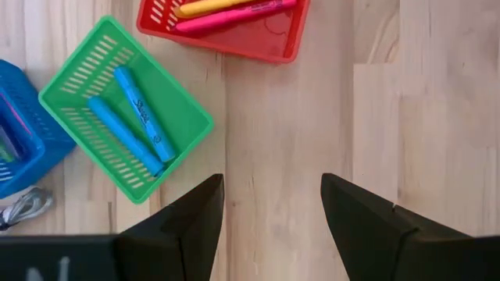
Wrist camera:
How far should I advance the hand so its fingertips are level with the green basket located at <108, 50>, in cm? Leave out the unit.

18.4

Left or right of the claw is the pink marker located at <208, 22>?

left

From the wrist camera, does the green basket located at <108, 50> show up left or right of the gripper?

left

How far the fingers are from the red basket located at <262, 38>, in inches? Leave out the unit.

8.3

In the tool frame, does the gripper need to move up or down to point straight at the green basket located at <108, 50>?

up

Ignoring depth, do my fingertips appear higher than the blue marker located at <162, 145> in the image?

nope

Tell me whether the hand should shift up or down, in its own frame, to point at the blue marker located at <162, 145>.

down

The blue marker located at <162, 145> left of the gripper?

yep

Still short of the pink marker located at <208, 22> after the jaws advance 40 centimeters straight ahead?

nope

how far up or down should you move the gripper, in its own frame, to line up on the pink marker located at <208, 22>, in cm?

8.4 up

